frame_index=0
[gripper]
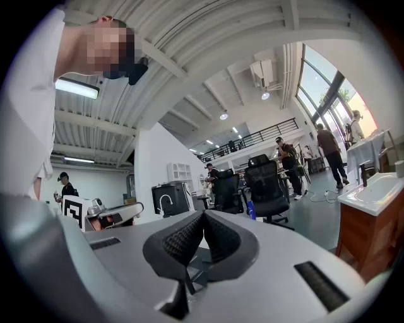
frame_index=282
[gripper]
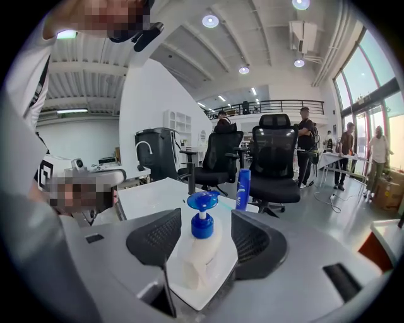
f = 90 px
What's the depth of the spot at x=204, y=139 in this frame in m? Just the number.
4.28
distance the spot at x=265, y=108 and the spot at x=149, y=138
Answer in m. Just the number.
6.27
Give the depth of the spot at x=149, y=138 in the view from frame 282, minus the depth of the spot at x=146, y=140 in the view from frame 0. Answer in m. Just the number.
-0.66
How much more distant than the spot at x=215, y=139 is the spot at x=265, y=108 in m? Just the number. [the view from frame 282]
3.26
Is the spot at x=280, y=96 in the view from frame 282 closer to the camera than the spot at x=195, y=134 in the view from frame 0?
yes
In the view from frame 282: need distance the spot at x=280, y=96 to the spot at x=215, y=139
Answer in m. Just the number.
5.77
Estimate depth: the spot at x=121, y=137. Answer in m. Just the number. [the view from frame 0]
2.25
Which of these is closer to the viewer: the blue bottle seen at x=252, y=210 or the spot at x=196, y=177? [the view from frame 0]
blue bottle seen at x=252, y=210
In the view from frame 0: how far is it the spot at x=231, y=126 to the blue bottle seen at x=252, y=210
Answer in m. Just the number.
6.99
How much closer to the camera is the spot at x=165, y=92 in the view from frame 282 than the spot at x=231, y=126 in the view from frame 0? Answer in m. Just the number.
4.24
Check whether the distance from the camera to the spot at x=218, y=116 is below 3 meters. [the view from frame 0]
no
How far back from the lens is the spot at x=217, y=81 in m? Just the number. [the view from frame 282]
5.41
